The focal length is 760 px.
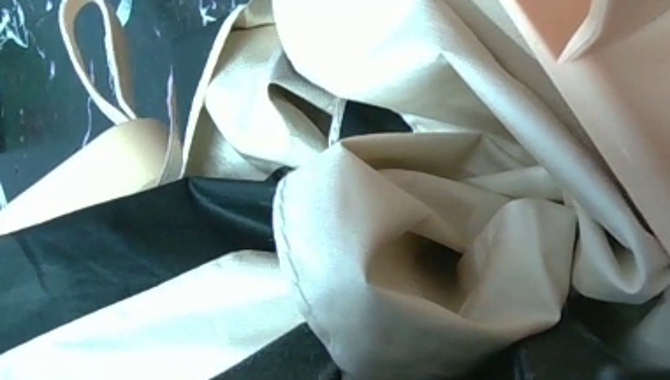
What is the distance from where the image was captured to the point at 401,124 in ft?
0.42

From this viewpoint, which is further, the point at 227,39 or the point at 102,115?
the point at 102,115

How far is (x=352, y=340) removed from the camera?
0.309 feet

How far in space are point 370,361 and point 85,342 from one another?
0.241 feet

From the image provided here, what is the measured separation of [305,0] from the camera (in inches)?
5.08

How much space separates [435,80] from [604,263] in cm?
3.7

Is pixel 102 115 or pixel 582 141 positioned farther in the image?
pixel 102 115

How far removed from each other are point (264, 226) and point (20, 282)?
53 mm

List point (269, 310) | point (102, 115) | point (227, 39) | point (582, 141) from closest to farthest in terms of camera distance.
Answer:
point (582, 141) → point (269, 310) → point (227, 39) → point (102, 115)

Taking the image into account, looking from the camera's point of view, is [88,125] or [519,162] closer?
[519,162]

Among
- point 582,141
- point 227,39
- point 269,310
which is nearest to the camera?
point 582,141

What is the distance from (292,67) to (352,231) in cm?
5.3

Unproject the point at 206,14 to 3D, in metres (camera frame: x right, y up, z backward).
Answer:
(-0.034, 0.049, -0.221)

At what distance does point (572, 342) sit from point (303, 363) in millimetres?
32

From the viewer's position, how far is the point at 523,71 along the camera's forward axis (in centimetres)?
10.8

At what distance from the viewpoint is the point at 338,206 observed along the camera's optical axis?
0.10m

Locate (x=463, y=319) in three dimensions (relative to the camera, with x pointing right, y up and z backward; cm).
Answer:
(1.6, -1.6, -9.6)

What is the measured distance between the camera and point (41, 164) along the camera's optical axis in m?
0.33

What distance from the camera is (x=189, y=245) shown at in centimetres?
15.7

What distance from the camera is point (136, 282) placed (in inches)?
6.24

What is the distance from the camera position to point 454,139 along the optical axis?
11.6 cm

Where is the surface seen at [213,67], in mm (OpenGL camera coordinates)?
(-23, 24, -157)

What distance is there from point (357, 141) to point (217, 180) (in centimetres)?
5.2
